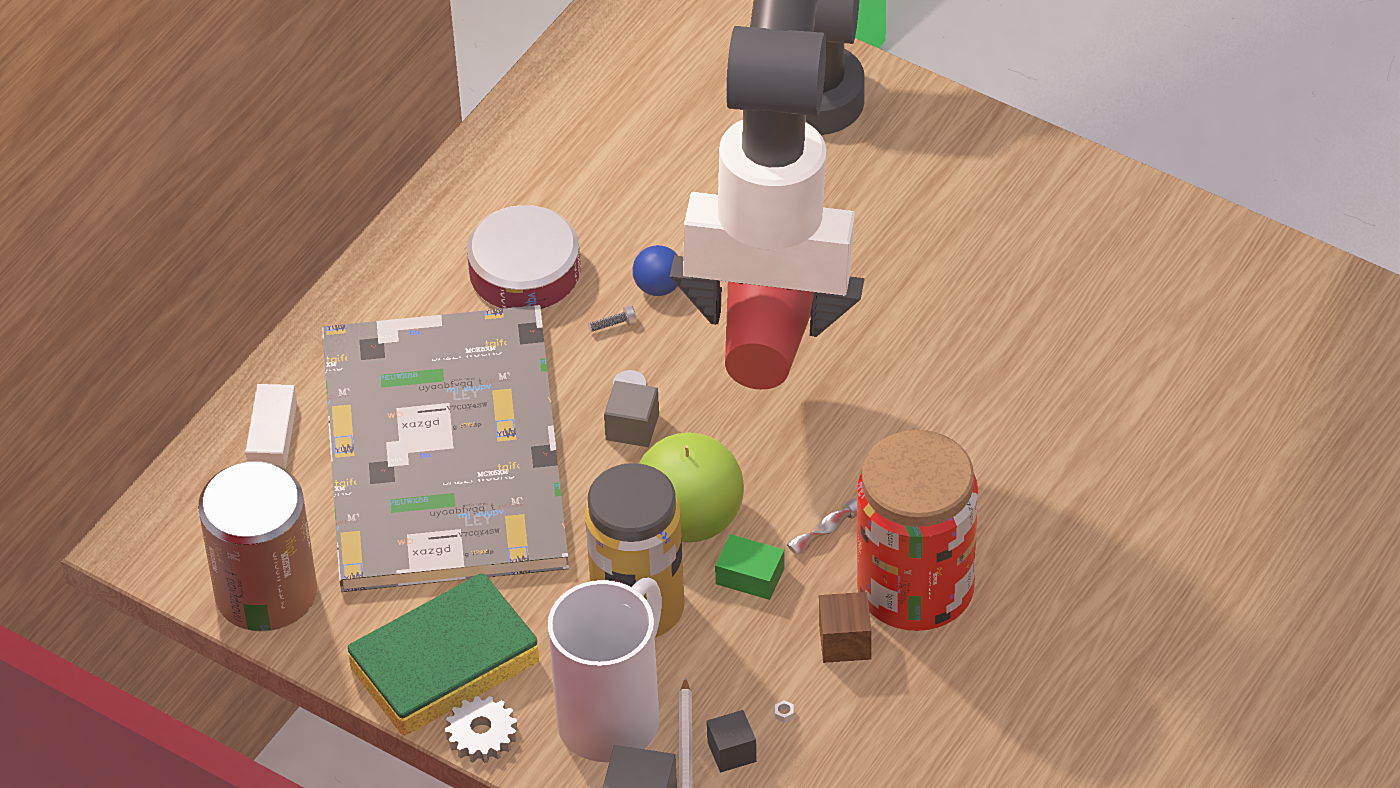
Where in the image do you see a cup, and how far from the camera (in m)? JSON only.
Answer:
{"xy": [764, 332], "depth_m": 3.129}

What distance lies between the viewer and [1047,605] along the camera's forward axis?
311.5cm

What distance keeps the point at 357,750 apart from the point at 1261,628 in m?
1.226

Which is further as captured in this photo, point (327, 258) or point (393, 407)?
point (327, 258)

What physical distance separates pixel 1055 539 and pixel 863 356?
0.222 metres

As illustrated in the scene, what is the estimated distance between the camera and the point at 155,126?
11.259ft

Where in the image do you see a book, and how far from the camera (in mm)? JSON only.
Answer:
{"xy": [442, 449], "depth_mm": 3202}

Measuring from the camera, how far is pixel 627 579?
9.981 feet

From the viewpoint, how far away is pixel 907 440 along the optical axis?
9.978 ft

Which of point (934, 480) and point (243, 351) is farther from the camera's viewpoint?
point (243, 351)

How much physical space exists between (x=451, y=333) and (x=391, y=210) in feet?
0.492

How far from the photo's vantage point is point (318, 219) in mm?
3736

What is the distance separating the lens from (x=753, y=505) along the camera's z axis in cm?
318.0

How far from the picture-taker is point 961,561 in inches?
120.28

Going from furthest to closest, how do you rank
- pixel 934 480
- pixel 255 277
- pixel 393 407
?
pixel 255 277
pixel 393 407
pixel 934 480

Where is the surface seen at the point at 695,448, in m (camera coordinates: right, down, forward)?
(-0.003, 0.039, 3.122)

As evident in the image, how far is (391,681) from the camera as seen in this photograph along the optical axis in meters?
3.053

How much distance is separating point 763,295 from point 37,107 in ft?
1.883

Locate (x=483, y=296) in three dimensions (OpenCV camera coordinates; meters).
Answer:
(-0.164, -0.074, 3.305)
